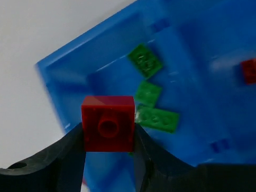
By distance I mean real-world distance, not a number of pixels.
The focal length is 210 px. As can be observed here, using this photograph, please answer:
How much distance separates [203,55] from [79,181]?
0.861ft

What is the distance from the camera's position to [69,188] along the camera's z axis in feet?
0.302

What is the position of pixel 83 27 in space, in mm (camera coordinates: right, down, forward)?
(-77, -117, 356)

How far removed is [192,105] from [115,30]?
4.72 inches

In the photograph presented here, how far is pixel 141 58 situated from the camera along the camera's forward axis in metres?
0.310

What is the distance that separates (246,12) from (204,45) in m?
0.068

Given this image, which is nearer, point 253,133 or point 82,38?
point 82,38

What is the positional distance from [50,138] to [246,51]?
1.129 ft

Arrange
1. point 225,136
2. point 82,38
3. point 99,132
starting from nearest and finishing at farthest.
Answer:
point 99,132
point 225,136
point 82,38

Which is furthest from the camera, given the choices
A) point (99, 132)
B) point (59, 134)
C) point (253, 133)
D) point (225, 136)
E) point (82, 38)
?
point (59, 134)

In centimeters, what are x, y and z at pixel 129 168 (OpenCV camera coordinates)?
(0.2, 11.6, 33.0)

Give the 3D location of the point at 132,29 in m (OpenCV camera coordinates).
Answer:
(0.005, -0.081, 0.255)

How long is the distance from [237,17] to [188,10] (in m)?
0.076

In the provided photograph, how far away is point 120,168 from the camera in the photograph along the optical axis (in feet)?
1.034

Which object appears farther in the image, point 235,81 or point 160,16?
point 235,81

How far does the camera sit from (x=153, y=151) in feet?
0.301

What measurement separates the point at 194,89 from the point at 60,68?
0.546ft

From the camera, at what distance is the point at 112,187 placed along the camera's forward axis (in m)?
0.267

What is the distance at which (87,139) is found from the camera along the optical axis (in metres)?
0.133

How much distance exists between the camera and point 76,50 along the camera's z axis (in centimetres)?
24.3

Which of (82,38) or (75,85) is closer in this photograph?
(82,38)

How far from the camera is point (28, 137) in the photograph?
0.378m

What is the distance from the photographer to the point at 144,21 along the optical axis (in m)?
0.227
